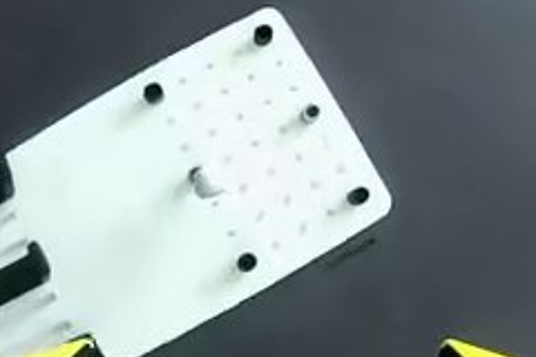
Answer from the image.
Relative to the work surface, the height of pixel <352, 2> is 0.00 metres.
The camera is 0.30 metres above the work surface.
